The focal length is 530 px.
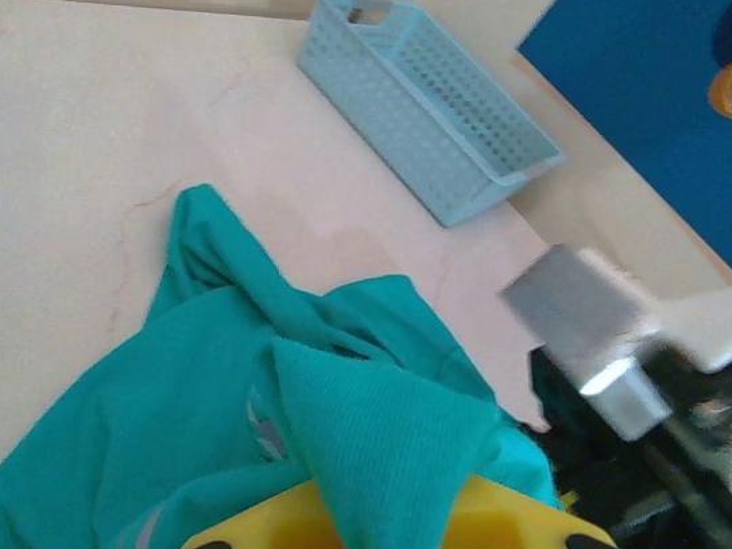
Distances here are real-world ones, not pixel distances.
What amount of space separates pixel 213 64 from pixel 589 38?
0.432 metres

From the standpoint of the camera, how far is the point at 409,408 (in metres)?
0.071

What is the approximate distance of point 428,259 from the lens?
20.67 inches

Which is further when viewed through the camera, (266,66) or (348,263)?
(266,66)

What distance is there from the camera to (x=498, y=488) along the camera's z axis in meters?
0.075

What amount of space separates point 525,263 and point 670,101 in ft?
0.809

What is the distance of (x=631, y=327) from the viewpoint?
118mm

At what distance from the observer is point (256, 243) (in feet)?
1.216

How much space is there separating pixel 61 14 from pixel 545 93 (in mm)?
530

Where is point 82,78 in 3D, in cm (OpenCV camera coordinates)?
(-22.6, -15.6, 43.4)

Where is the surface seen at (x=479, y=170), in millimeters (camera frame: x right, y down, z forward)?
(111, -101, 516)

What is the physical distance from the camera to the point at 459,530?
0.071 metres

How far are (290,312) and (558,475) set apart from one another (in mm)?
219

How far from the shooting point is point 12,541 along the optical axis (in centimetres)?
23.2

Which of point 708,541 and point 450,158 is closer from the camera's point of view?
point 708,541

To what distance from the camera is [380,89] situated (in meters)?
0.557

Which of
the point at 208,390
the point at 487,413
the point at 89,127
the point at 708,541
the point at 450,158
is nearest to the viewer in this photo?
the point at 487,413

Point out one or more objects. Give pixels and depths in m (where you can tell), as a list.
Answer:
- t-shirt (201, 421): 0.296 m
- basket (423, 104)
